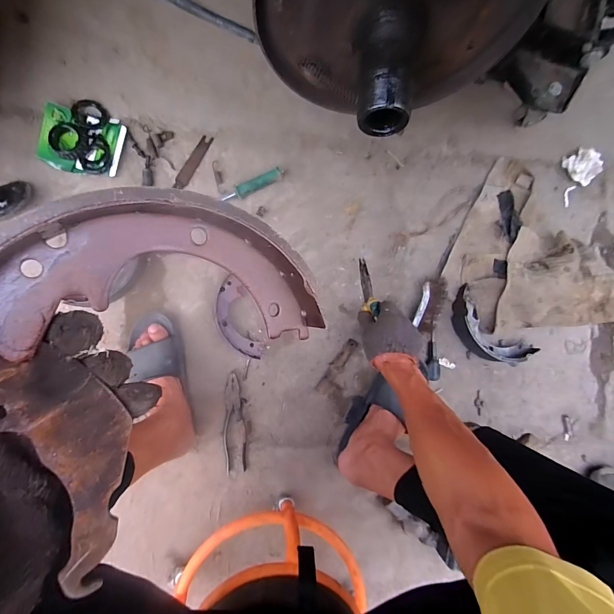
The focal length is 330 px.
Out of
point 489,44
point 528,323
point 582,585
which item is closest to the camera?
point 582,585

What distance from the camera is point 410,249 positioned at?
0.725m

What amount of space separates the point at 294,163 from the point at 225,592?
75.8cm

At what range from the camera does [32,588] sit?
15.5cm

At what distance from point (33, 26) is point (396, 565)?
1301mm

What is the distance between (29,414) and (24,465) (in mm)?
28

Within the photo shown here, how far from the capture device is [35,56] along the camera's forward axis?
23.30 inches

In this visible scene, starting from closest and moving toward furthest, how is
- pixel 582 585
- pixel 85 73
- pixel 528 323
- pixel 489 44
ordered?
pixel 582 585 < pixel 489 44 < pixel 85 73 < pixel 528 323

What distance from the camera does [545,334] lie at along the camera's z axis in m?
0.784

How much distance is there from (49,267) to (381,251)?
65.1 centimetres

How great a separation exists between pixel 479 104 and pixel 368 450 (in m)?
0.751

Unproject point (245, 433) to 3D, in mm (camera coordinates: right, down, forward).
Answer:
(-129, 261, 681)

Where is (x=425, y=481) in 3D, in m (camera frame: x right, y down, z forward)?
(0.141, 0.209, 0.414)

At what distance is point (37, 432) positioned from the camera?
0.487 feet

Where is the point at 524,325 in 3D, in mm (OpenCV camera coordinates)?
(463, 40, 750)

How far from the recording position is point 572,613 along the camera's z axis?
243 mm

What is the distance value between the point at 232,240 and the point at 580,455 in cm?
97.2

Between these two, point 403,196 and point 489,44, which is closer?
point 489,44

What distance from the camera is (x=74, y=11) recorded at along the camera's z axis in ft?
1.988

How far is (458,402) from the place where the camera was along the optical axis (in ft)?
2.424

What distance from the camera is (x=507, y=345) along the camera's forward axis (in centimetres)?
75.3

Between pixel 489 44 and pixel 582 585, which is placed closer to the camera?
pixel 582 585

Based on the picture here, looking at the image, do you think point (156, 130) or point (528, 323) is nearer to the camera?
point (156, 130)
